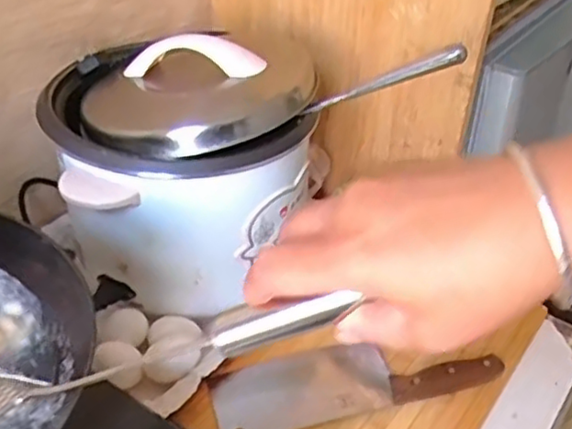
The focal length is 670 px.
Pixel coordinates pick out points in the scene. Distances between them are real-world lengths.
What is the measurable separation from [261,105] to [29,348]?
0.32m

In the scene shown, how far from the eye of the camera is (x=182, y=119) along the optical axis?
0.70 m

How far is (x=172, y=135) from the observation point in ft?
2.16

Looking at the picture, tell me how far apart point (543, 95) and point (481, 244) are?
121.7cm

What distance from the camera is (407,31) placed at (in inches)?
29.85

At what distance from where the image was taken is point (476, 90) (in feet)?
2.54

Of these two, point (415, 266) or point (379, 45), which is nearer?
point (415, 266)

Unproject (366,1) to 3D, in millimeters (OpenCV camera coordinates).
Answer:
(93, -245, 770)

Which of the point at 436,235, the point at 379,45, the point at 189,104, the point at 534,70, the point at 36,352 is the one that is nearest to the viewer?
the point at 436,235

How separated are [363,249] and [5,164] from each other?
2.016 feet

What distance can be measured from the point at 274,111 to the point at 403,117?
0.669 ft

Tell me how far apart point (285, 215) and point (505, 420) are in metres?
0.31

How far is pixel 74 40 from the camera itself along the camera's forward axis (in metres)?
0.76

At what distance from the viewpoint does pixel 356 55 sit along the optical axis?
81.0 centimetres

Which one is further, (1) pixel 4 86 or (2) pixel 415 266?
(1) pixel 4 86

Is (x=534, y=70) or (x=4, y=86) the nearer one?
(x=4, y=86)

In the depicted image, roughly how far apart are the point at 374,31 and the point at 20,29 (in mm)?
380

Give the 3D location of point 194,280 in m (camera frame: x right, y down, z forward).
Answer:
(-0.091, 0.066, 0.685)

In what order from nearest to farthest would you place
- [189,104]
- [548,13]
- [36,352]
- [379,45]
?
[36,352], [189,104], [379,45], [548,13]

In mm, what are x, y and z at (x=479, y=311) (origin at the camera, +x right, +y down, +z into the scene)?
(68, 34, 230)

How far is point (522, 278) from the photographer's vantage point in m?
0.23

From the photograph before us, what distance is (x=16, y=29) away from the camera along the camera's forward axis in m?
0.70

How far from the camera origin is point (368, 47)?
79.6 cm
